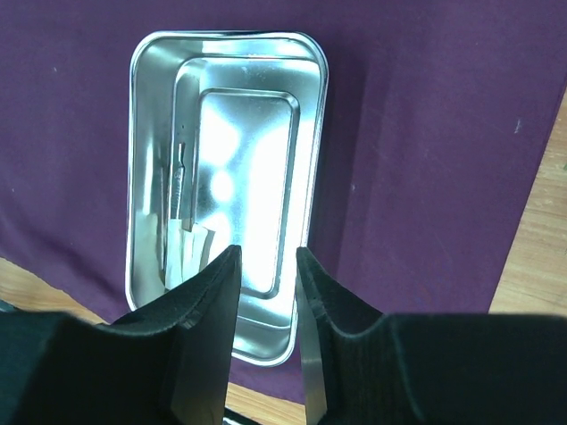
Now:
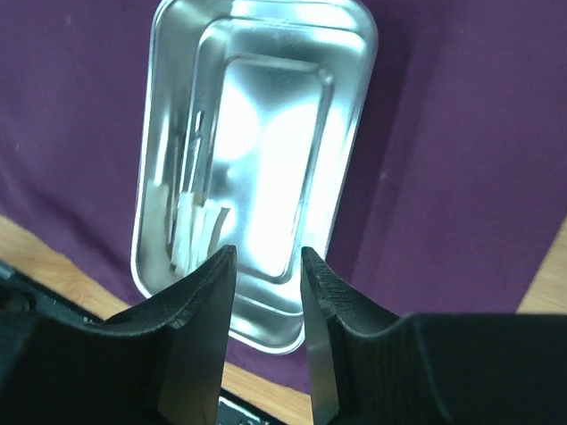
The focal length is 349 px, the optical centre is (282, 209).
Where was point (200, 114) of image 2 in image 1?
[181, 146]
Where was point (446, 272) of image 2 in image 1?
[421, 273]
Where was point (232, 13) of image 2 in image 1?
[203, 51]
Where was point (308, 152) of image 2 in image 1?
[283, 171]
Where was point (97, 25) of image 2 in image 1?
[82, 72]
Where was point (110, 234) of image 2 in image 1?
[105, 265]
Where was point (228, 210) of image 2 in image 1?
[214, 232]
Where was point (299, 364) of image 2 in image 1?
[293, 374]
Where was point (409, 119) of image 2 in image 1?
[371, 133]
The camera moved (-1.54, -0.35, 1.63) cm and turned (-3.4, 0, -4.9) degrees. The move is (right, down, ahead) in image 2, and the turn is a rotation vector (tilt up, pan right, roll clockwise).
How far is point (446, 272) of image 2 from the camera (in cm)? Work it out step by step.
In image 1: (421, 273)
Lens distortion: small
Without the rotation = (421, 273) rotated by (3.4, 0, 4.9) degrees = (415, 263)
Disparity in x = 415 - 446 = -31 px
Pixels from centre = 415 - 282 = 133 px
Depth = (focal length * move right - pixels from centre * move ahead) / disparity = (349 * (-1.54) - 133 * 1.63) / (-31) = (-537.46 - 216.79) / (-31) = -754.25 / (-31) = 24.3 cm
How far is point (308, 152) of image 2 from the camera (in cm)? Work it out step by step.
In image 1: (283, 171)
Lens distortion: small
Without the rotation = (283, 171) rotated by (3.4, 0, 4.9) degrees = (287, 150)
Disparity in x = 287 - 308 = -21 px
Pixels from centre = 287 - 282 = 5 px
Depth = (focal length * move right - pixels from centre * move ahead) / disparity = (349 * (-1.54) - 5 * 1.63) / (-21) = (-537.46 - 8.15) / (-21) = -545.61 / (-21) = 26.0 cm
